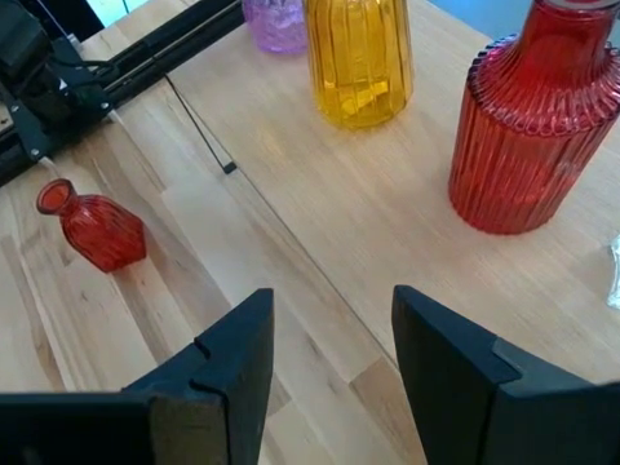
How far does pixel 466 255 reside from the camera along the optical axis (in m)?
0.233

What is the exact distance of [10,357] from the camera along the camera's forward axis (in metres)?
0.422

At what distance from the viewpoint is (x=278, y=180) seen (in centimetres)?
28.0

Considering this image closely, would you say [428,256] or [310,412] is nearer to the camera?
[428,256]

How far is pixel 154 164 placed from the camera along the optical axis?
0.507 m

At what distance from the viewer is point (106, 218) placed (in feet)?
1.314

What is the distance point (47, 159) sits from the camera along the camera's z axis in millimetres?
539

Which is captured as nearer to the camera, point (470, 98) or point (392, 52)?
point (470, 98)

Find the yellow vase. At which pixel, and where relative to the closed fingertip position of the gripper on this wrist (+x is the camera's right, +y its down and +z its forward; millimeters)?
(358, 58), offset (20, -115, 124)

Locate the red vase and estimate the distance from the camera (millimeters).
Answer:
(539,129), 164 millimeters

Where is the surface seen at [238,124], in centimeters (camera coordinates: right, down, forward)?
(-5.4, -8.0, 31.0)

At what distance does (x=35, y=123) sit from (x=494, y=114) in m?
0.581

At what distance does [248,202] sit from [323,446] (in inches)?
9.84

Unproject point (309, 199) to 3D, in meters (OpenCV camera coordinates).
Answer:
(-0.001, -0.021, 0.269)

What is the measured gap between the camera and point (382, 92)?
0.252m

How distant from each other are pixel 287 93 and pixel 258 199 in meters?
0.161

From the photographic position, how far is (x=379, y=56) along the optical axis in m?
0.232

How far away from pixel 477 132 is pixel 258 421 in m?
0.154

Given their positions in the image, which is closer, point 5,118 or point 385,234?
point 385,234
